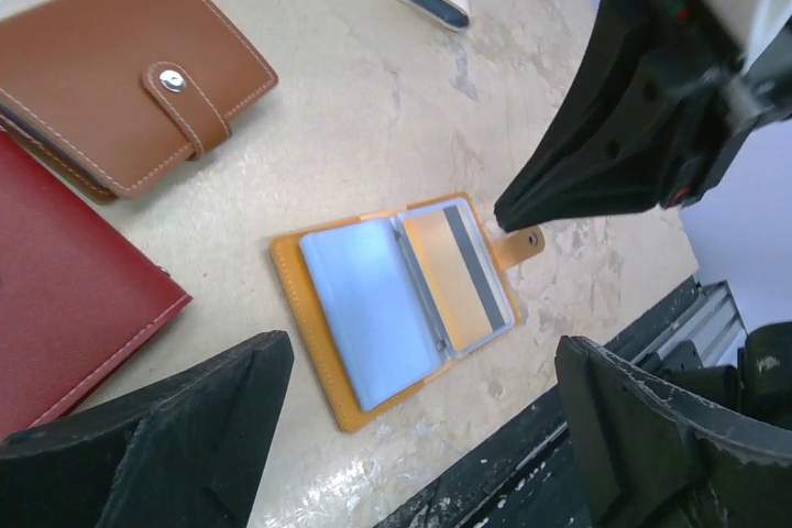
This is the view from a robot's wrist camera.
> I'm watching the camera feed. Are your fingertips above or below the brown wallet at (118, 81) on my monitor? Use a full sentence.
The fingertips appear below the brown wallet at (118, 81) in the 2D image.
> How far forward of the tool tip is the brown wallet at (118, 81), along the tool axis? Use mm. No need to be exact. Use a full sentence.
Measured along the approach axis, the fingertips are short of the brown wallet at (118, 81) by 104 millimeters.
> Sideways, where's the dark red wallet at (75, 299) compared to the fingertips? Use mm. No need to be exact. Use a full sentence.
Relative to the jaws, the side-to-side position of the dark red wallet at (75, 299) is 122 millimeters left.
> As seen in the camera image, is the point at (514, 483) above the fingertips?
No.
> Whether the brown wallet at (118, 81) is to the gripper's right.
no
